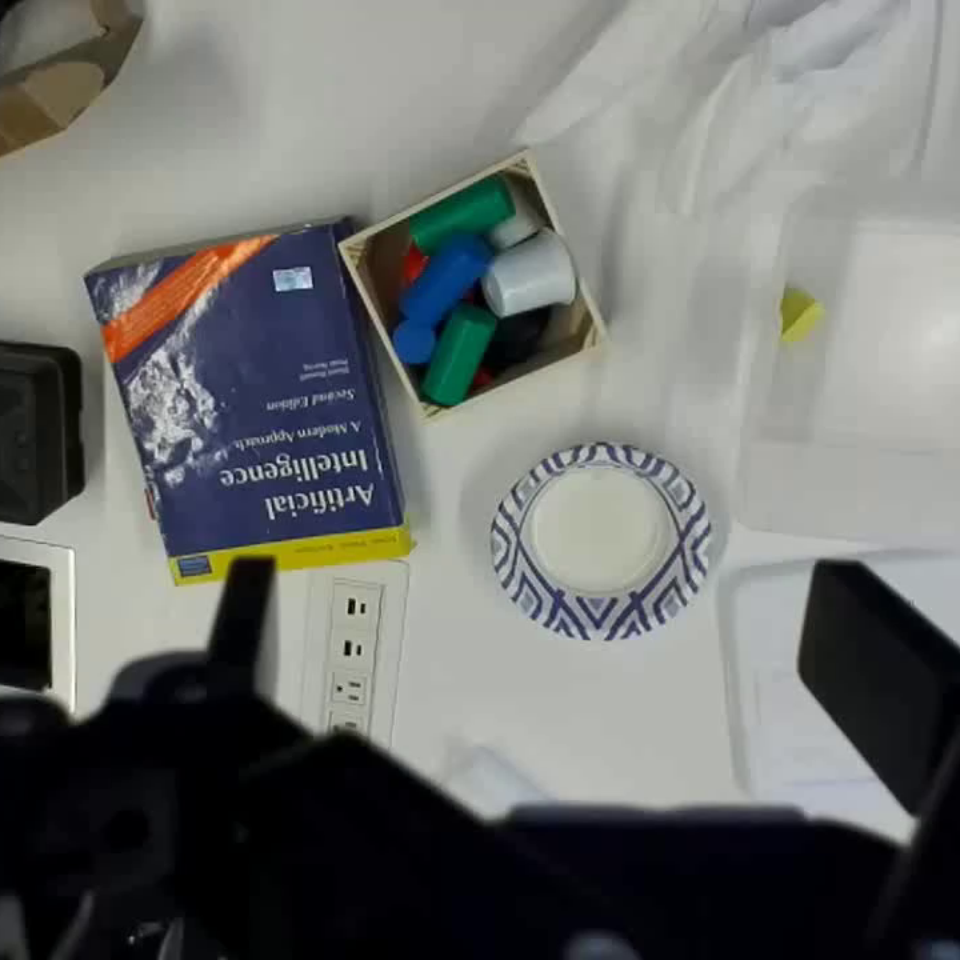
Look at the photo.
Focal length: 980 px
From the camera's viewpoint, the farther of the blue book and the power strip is the power strip.
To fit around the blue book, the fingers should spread eighteen centimetres.
